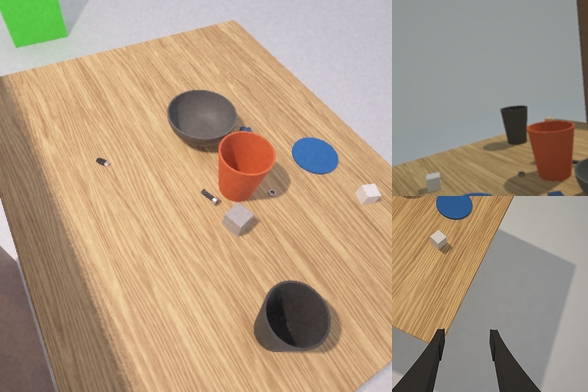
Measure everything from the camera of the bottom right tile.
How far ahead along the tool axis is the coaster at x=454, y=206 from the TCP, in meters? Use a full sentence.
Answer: In the gripper's forward direction, the gap from the tips to the coaster at x=454, y=206 measures 0.412 m.
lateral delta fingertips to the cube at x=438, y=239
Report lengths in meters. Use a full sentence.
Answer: Lining my fingers up with the cube at x=438, y=239 takes a sideways move of 0.066 m left.
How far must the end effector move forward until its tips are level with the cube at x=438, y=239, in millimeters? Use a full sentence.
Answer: The axial distance from the jaws to the cube at x=438, y=239 is 324 mm.
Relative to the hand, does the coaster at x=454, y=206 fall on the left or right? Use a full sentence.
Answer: Compared with the jaws, the coaster at x=454, y=206 is off to the left.
